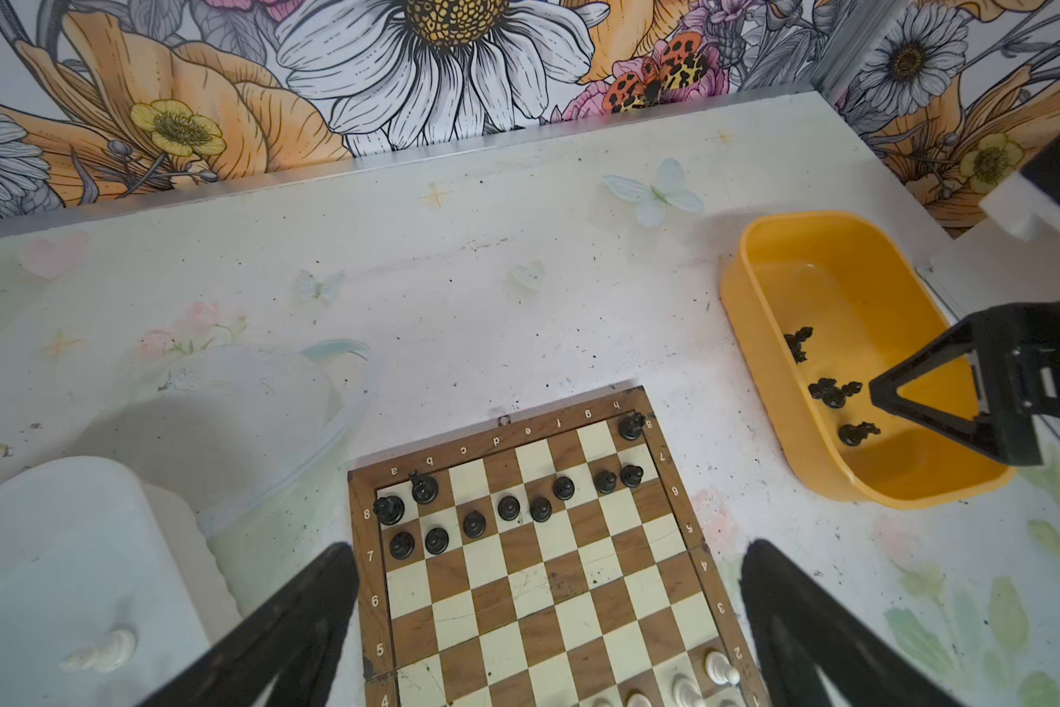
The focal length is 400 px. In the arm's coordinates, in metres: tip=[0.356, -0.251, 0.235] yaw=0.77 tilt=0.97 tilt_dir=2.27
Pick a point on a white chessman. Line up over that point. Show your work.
White chessman: at (720, 671)
Going straight down, the gripper lands at: (518, 574)
Offset right in the picture ~ 0.130 m
Offset up in the picture ~ -0.052 m
Picture right, in the arm's axes = (cos(yaw), sin(yaw)) = (cos(0.77), sin(0.77)) = (0.718, 0.696)
Picture up, in the arm's axes = (-sin(yaw), cos(yaw)) = (-0.696, 0.718)
Move = offset right * picture right + offset up * picture up = 0.130 * (0.718, 0.696) + (-0.052) * (-0.696, 0.718) = (0.130, 0.053) m
Target = tip + move = (0.356, -0.251) + (0.130, 0.053) = (0.486, -0.198) m
Length of the move = sqrt(0.130**2 + 0.053**2) = 0.140 m
Lined up before moving (within 0.02 m)? 0.140 >= 0.02, so no
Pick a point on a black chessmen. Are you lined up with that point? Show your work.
Black chessmen: at (402, 543)
Going straight down, the gripper lands at: (518, 574)
Offset right in the picture ~ -0.077 m
Offset up in the picture ~ 0.018 m
Picture right, in the arm's axes = (cos(yaw), sin(yaw)) = (cos(0.77), sin(0.77)) = (0.718, 0.696)
Picture up, in the arm's axes = (-sin(yaw), cos(yaw)) = (-0.696, 0.718)
Move = offset right * picture right + offset up * picture up = -0.077 * (0.718, 0.696) + 0.018 * (-0.696, 0.718) = (-0.068, -0.041) m
Target = tip + move = (0.356, -0.251) + (-0.068, -0.041) = (0.288, -0.292) m
Length of the move = sqrt((-0.068)**2 + (-0.041)**2) = 0.079 m
Lined up (within 0.02 m)? 0.079 >= 0.02, so no
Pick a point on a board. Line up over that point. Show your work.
Board: at (563, 612)
Going straight down, the gripper lands at: (518, 574)
Offset right in the picture ~ 0.031 m
Offset up in the picture ~ -0.021 m
Picture right, in the arm's axes = (cos(yaw), sin(yaw)) = (cos(0.77), sin(0.77)) = (0.718, 0.696)
Picture up, in the arm's axes = (-sin(yaw), cos(yaw)) = (-0.696, 0.718)
Move = offset right * picture right + offset up * picture up = 0.031 * (0.718, 0.696) + (-0.021) * (-0.696, 0.718) = (0.037, 0.006) m
Target = tip + move = (0.356, -0.251) + (0.037, 0.006) = (0.393, -0.245) m
Length of the move = sqrt(0.037**2 + 0.006**2) = 0.037 m
Lined up before moving (within 0.02 m)? 0.037 >= 0.02, so no
